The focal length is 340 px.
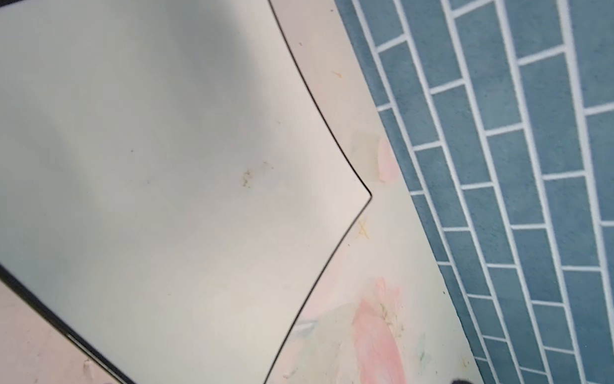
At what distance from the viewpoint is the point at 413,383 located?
404 mm

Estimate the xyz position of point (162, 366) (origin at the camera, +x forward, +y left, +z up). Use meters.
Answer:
(0.180, 0.082, -0.092)

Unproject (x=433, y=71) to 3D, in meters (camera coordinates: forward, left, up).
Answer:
(0.379, -0.135, 0.121)

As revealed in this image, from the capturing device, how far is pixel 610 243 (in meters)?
0.391

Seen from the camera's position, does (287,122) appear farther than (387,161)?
No

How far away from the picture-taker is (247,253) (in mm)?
235

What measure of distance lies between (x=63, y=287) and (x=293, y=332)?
0.546 ft

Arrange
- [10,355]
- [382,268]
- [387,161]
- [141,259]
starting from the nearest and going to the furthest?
[10,355]
[141,259]
[382,268]
[387,161]

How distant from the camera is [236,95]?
9.69 inches

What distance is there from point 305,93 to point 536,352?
0.520m

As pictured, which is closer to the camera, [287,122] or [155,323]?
[155,323]

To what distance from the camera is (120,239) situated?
17.4cm

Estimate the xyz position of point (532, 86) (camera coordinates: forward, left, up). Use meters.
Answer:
(0.345, -0.215, 0.094)

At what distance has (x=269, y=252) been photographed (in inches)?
9.93

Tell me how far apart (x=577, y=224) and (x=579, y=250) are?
0.120 feet

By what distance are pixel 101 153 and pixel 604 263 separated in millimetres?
512

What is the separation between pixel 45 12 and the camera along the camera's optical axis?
160 mm

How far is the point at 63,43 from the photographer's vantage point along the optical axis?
0.164m

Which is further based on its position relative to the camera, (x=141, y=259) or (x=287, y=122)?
(x=287, y=122)

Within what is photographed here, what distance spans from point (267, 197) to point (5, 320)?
16.5cm

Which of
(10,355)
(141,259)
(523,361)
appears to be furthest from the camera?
(523,361)

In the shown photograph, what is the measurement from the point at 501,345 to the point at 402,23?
1.602ft

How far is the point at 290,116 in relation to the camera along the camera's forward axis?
0.946ft
